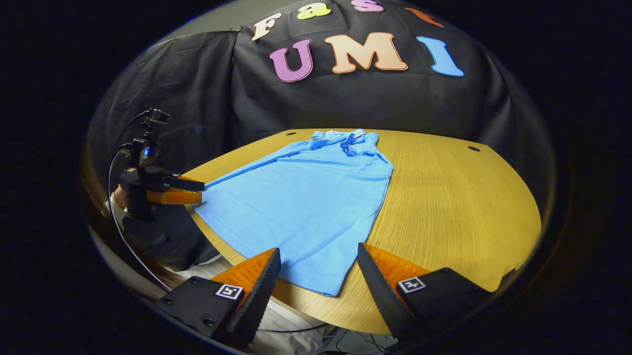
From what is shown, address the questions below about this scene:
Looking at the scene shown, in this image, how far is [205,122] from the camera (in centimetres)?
71.6

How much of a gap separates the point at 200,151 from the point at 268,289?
1031 millimetres

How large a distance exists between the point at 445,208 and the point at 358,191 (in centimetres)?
15.0

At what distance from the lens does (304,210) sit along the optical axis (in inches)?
8.90

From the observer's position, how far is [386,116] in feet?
2.064

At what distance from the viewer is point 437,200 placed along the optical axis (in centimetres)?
19.7

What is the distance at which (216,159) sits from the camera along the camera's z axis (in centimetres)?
54.2

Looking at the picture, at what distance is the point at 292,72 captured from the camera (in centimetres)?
65.6

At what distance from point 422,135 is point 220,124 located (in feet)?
3.833

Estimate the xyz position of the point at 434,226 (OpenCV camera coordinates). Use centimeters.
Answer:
(15.3, 6.6, 15.5)

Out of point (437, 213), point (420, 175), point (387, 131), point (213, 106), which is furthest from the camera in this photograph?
point (213, 106)

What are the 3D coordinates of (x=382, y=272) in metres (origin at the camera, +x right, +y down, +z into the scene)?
(0.047, 0.073, 0.087)

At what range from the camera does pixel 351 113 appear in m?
0.703

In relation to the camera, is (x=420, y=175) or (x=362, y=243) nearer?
(x=362, y=243)

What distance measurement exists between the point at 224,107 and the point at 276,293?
116.1 cm

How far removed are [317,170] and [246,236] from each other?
0.218m

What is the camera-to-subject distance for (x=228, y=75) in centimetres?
70.6

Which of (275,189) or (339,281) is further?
(275,189)

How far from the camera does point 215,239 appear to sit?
18.2 centimetres

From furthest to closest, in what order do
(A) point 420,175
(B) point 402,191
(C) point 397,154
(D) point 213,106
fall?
(D) point 213,106 → (C) point 397,154 → (A) point 420,175 → (B) point 402,191

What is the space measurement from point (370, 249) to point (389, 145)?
1.409 feet

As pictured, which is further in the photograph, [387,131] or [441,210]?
[387,131]

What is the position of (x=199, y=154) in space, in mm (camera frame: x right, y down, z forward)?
(-745, -198, 788)
